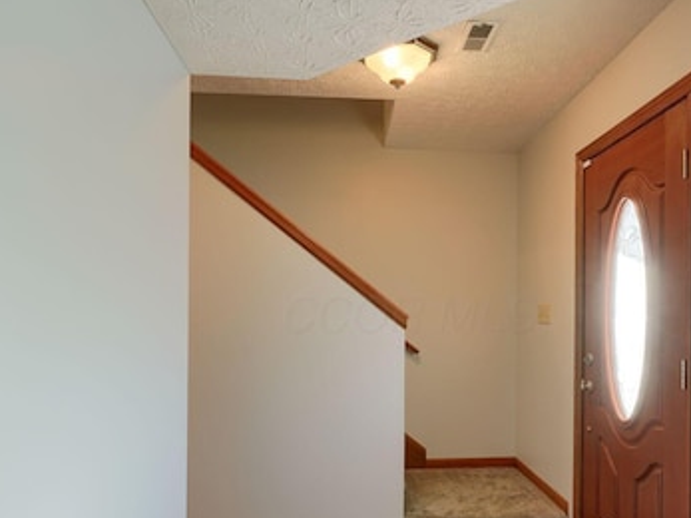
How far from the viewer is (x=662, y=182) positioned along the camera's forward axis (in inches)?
74.4

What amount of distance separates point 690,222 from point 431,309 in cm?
216

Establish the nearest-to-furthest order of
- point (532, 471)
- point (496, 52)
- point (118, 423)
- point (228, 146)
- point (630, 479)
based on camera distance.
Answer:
1. point (118, 423)
2. point (630, 479)
3. point (496, 52)
4. point (532, 471)
5. point (228, 146)

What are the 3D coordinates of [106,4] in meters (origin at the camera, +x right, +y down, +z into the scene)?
(-0.52, -0.56, 1.33)

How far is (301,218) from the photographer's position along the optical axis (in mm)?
3792

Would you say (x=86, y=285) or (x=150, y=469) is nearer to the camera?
(x=86, y=285)

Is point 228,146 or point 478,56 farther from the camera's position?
point 228,146

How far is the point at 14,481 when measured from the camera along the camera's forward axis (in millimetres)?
920

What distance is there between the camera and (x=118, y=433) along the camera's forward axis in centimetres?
133

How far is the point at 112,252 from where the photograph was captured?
1.32 meters

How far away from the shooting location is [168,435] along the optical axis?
1.68 meters

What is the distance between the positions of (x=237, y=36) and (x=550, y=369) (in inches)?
93.7

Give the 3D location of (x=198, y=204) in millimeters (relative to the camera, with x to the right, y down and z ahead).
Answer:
(-694, -247, 2699)

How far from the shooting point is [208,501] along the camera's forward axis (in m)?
2.62

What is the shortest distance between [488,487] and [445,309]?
126 centimetres

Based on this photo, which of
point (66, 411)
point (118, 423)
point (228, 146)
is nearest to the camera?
point (66, 411)

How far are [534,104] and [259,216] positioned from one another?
63.5 inches

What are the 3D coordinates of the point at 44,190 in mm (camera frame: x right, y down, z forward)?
(-538, -116, 1051)

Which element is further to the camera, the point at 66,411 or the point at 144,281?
the point at 144,281

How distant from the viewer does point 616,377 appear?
85.1 inches

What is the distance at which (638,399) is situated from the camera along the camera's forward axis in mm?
1962

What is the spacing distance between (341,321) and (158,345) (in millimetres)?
1186

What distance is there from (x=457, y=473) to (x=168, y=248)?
262 centimetres
